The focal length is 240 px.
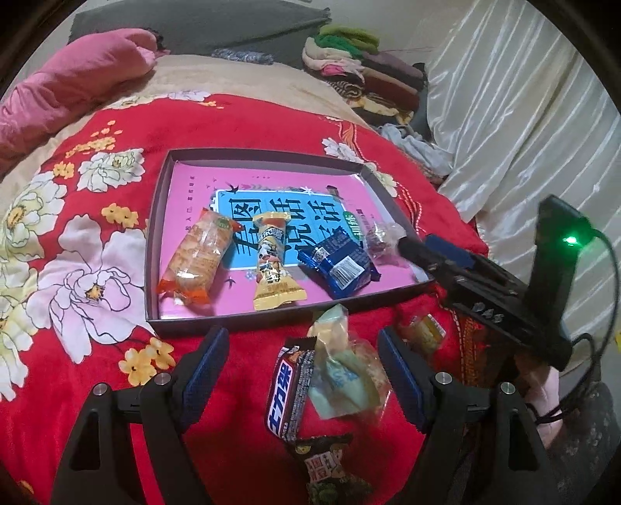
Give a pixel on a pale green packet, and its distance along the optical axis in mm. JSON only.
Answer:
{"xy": [342, 373], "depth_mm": 149}

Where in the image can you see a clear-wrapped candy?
(382, 237)

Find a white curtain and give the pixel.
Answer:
(523, 116)

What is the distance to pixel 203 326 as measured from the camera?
0.153m

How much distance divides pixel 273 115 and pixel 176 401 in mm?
567

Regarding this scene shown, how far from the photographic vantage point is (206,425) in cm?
12.8

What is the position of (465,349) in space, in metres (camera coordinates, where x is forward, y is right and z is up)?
(0.243, 0.203, -0.105)

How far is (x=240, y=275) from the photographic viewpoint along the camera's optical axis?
0.690 ft

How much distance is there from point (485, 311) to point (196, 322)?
0.188 m

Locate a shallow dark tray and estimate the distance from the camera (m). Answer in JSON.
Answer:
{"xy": [155, 248], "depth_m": 0.180}

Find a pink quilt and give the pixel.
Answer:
(70,85)

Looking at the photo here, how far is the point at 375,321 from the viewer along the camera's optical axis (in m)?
0.220

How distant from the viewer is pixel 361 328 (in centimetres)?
21.1

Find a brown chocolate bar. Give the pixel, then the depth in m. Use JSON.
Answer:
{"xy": [289, 388], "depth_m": 0.146}

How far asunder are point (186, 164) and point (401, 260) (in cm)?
30.3

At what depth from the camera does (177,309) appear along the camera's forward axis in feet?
0.559

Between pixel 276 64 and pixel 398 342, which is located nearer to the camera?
pixel 398 342

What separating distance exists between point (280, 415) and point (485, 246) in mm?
476

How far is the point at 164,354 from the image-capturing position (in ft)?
0.447

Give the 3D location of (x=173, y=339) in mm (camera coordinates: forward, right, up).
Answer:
(148, -95, -53)

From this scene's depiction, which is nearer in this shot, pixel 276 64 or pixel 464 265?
pixel 464 265

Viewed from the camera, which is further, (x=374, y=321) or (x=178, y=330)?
(x=374, y=321)

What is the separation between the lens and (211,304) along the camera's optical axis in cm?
18.5
